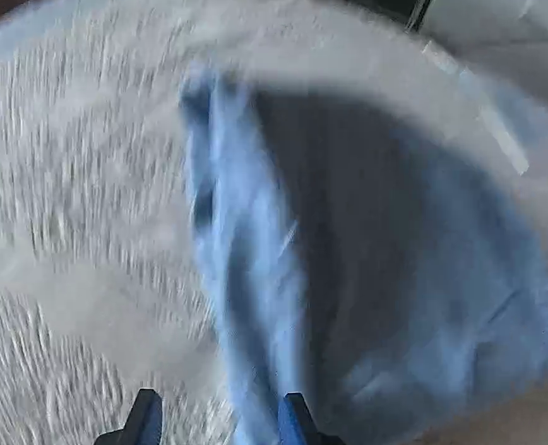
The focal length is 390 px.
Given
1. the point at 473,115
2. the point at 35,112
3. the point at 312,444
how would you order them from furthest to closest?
the point at 473,115
the point at 35,112
the point at 312,444

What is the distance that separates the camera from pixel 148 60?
0.35m

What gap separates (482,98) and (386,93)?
17.5 cm

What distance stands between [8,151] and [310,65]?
0.977 feet

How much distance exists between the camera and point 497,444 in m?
0.20

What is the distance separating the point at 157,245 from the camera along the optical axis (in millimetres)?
231

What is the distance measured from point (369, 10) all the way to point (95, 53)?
41.0 cm

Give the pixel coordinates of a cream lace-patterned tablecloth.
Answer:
[15,229]

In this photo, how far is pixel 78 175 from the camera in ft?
0.83

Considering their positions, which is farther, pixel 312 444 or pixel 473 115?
pixel 473 115

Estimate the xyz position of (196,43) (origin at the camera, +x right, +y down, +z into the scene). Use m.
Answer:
(-0.074, -0.194, 0.379)

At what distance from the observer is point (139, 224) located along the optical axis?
0.24 metres

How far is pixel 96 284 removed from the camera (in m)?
0.21

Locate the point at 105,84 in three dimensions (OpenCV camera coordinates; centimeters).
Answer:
(-14.6, -13.3, 31.6)

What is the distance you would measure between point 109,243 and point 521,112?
0.53 meters

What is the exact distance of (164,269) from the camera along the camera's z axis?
22.3 centimetres

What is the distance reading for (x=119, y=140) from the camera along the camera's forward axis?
0.910 ft

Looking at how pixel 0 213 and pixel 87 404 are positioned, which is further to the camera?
pixel 0 213
